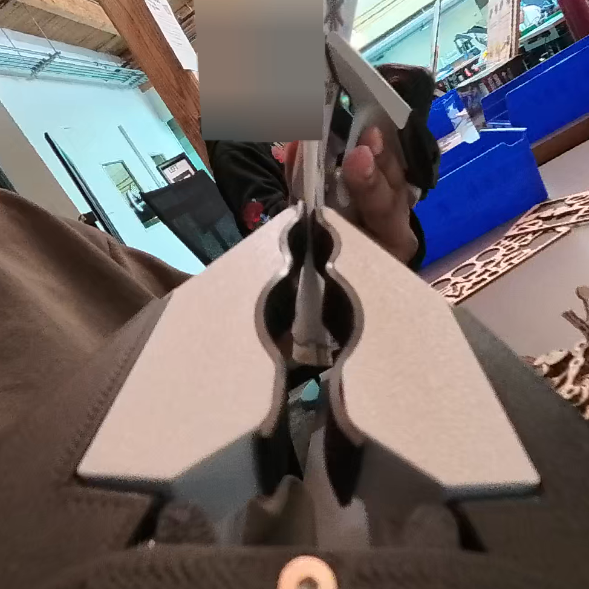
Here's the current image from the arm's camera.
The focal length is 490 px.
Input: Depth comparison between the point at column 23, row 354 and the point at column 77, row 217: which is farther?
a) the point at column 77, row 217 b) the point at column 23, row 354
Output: a
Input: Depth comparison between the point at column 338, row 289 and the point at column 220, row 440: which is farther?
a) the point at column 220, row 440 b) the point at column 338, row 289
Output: b
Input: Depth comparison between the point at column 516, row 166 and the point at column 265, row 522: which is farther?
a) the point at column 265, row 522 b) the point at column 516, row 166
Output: b
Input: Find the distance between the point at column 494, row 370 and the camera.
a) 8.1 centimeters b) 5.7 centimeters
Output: a
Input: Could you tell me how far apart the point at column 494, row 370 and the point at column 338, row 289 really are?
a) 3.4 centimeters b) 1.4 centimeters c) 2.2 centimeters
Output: a
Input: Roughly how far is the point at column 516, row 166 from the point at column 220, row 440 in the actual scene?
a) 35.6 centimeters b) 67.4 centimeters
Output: b
